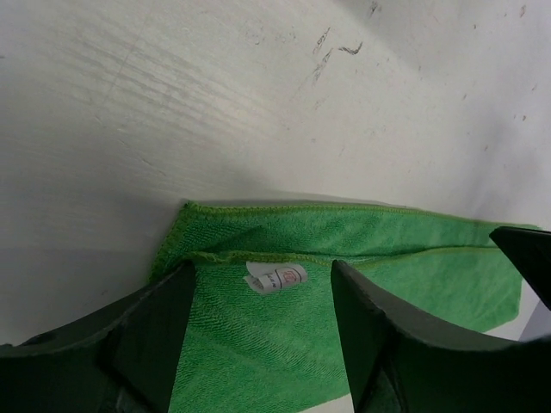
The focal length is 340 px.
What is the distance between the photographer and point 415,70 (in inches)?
7.80

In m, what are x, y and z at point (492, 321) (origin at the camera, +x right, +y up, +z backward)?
(0.284, -0.151, -0.447)

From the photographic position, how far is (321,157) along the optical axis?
17.7 centimetres

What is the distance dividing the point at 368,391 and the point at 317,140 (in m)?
0.12

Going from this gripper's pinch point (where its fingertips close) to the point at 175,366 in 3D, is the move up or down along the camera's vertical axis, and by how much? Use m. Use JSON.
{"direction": "down", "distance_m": 0.032}

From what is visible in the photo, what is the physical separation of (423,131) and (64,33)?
0.20 m

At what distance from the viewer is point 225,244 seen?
154mm

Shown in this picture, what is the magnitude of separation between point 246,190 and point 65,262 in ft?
0.25

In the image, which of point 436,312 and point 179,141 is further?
point 436,312

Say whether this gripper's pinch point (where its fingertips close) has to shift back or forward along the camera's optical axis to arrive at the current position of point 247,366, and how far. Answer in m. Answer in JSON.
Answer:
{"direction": "forward", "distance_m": 0.042}

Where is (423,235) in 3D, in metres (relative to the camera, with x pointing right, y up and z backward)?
(0.113, -0.021, -0.267)

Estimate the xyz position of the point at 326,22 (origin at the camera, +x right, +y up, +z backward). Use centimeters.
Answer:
(2.0, 8.4, -14.9)

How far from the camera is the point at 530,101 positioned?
316mm

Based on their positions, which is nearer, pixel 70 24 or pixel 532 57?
pixel 70 24

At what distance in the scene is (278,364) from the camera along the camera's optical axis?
0.21 m

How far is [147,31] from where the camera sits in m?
0.11

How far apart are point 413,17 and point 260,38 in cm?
10.1

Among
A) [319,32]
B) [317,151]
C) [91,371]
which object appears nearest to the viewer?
[91,371]

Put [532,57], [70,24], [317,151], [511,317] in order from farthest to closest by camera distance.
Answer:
[511,317]
[532,57]
[317,151]
[70,24]

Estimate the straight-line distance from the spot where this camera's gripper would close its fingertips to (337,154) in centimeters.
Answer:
7.5

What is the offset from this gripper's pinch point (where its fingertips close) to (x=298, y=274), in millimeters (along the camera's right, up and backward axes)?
(16, -6, -10)

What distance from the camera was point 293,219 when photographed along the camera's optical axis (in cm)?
17.3

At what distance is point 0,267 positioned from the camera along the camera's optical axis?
10.8 cm

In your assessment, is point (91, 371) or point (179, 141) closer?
point (91, 371)

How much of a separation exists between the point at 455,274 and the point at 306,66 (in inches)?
10.54

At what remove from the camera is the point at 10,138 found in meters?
0.10

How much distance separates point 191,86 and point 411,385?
0.12 m
